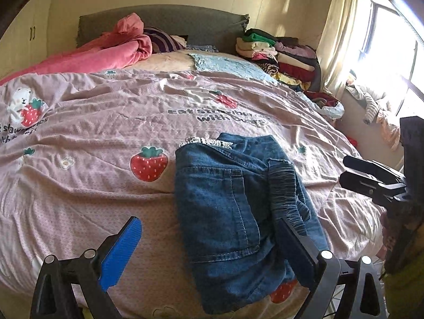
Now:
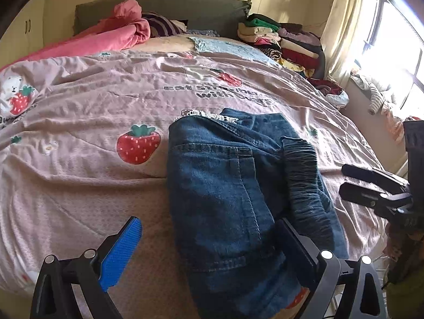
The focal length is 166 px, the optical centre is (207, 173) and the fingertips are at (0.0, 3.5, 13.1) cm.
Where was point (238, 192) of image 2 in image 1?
[230, 204]
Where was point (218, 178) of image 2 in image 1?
[215, 194]
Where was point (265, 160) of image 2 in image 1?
[252, 179]
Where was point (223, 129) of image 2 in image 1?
[220, 154]
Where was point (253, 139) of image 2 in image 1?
[244, 161]
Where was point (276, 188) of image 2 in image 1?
[262, 200]
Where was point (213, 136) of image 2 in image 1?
[211, 160]
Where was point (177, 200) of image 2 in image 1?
[183, 211]
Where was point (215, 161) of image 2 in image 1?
[213, 181]
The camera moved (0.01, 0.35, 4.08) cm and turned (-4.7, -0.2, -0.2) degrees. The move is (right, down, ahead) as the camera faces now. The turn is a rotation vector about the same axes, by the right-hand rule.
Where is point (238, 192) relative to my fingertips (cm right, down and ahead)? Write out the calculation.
Same point in image 1: (230, 204)
Lens distortion: small
Without the rotation = (230, 204) rotated by (4.7, 0.2, 0.2) degrees = (230, 190)
Parallax in x = 230 - 238 = -8 px, too small to triangulate
Estimated depth: about 12.1 cm
Right of the camera = (x - centre x) * depth / focal length = (238 - 207) * 12.1 / 166 = 2.3 cm
Down from the camera = (y - centre y) * depth / focal length = (192 - 173) * 12.1 / 166 = 1.4 cm
Offset = (right, down, depth) - fingertips = (2.3, 1.4, 12.1) - (0.0, 3.5, 13.1) = (2.3, -2.1, -1.0) cm
Is that point where the fingertips would close? no
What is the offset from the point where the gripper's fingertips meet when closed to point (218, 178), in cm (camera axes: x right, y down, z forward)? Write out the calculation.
Same point in image 1: (215, 194)
Lens distortion: small
Without the rotation = (215, 194) rotated by (4.7, 0.2, 0.2) degrees = (215, 180)
Parallax in x = 215 - 218 = -3 px, too small to triangulate
Estimated depth: about 12.5 cm
Right of the camera = (x - centre x) * depth / focal length = (218 - 207) * 12.5 / 166 = 0.8 cm
Down from the camera = (y - centre y) * depth / focal length = (178 - 173) * 12.5 / 166 = 0.4 cm
Offset = (right, down, depth) - fingertips = (0.8, 0.4, 12.5) - (0.0, 3.5, 13.1) = (0.8, -3.1, -0.6) cm
Is that point where the fingertips would close? no
